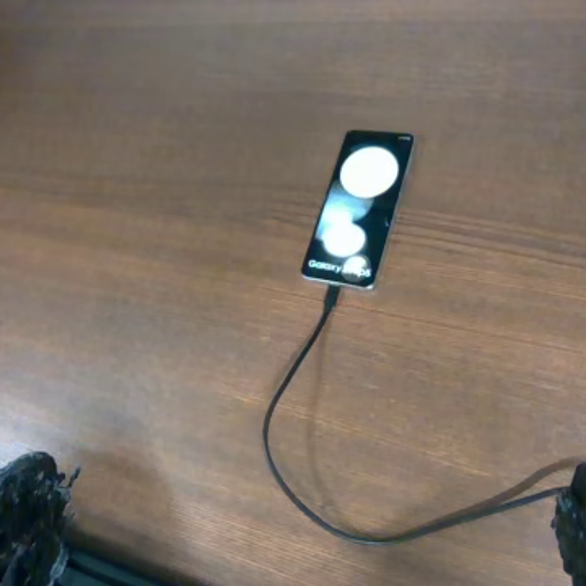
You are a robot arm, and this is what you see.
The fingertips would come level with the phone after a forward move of 16.1 inches.
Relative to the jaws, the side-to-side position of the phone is 1.3 inches right.
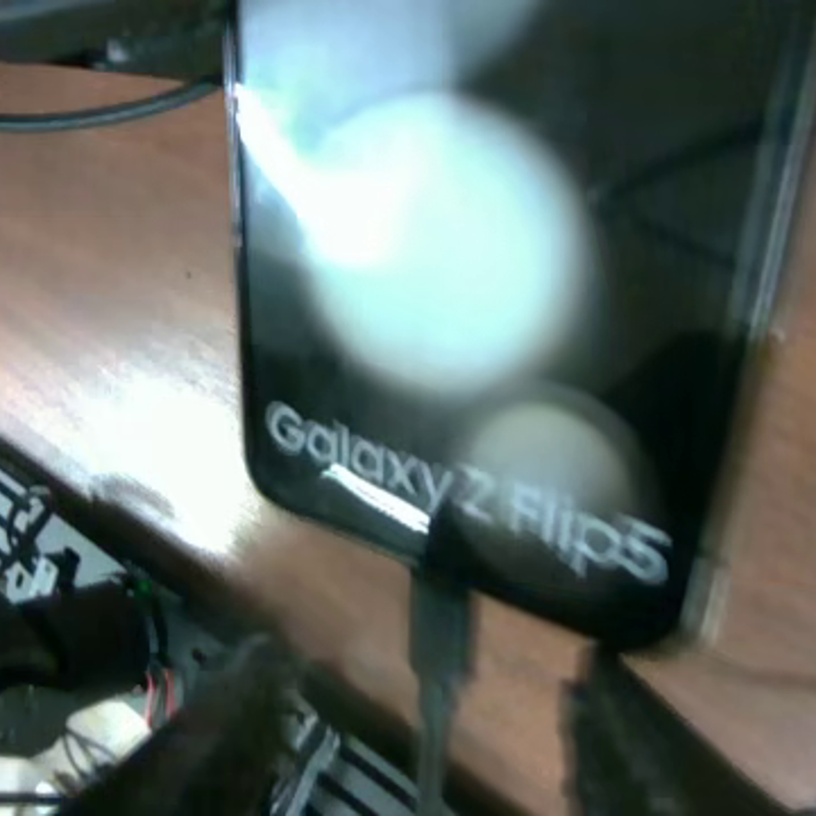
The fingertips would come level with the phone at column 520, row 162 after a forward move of 0.4 inches.
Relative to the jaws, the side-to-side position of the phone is 0.4 inches right.
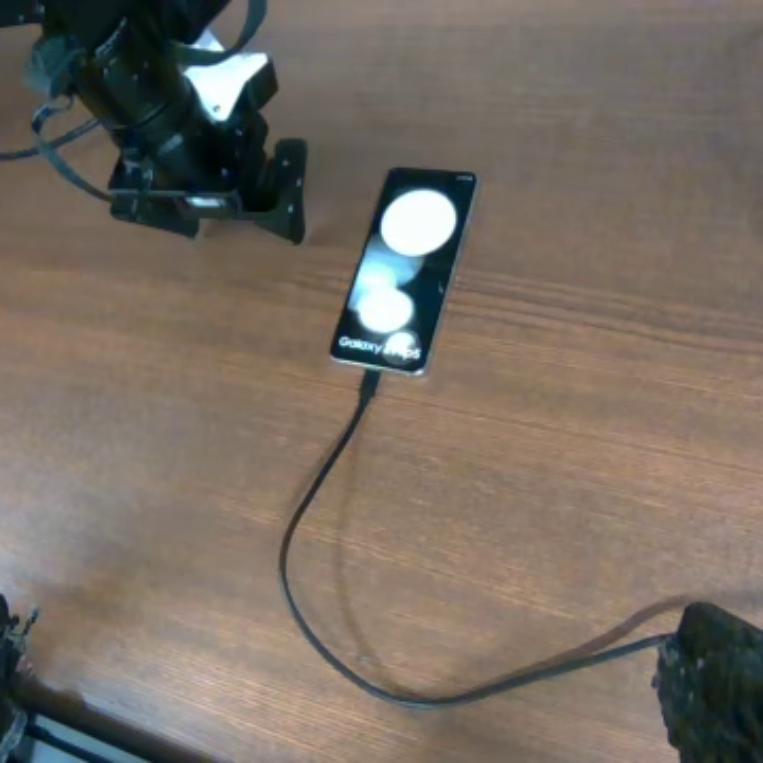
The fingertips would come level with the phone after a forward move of 17.1 inches.
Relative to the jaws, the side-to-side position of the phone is 1.9 inches right.
